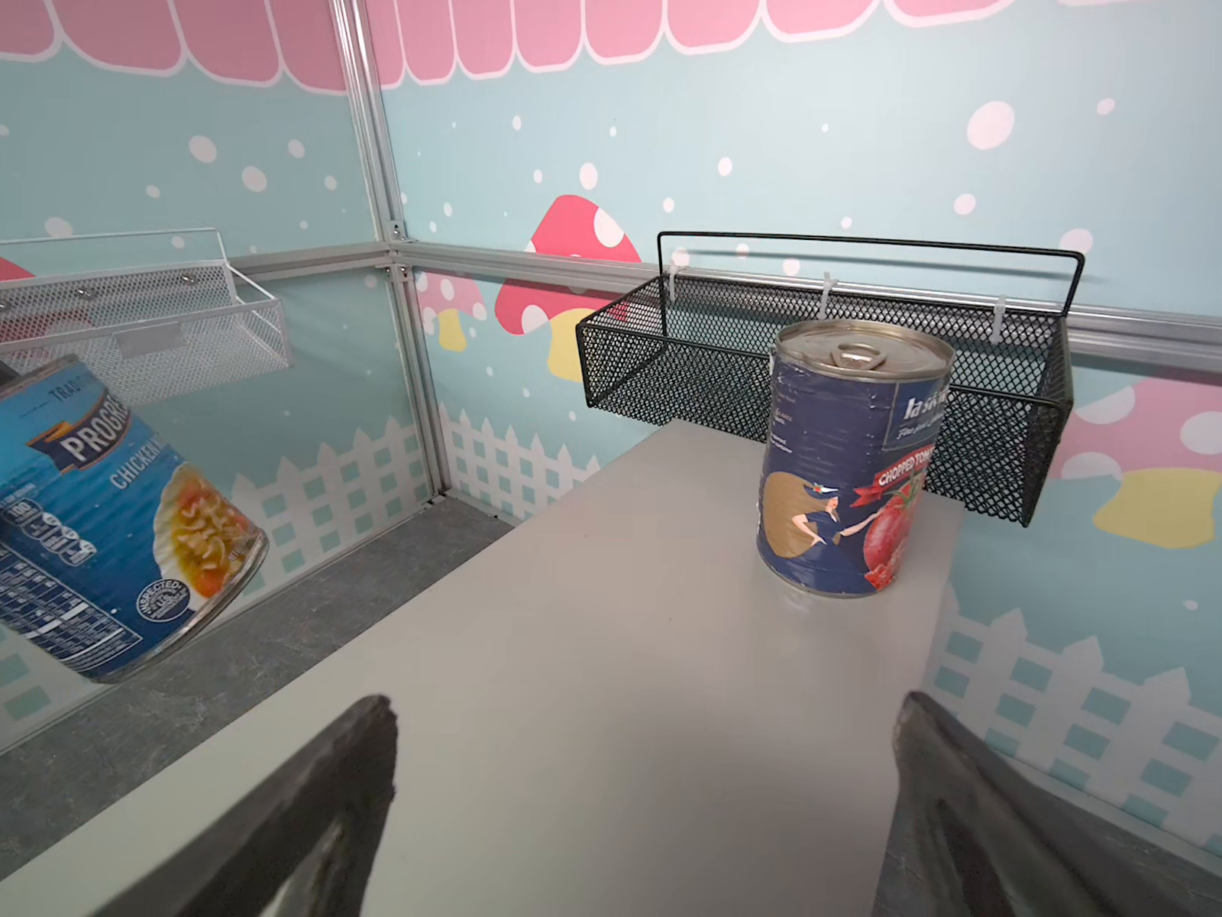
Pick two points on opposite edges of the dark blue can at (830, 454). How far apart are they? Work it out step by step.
Real size ≈ 7.0 cm
Edge pixels: (768, 445), (925, 470)
Size in pixels = √((925 - 768)² + (470 - 445)²) = 159 px
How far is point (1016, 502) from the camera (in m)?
0.322
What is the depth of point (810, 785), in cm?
17.2
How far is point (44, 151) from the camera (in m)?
0.535
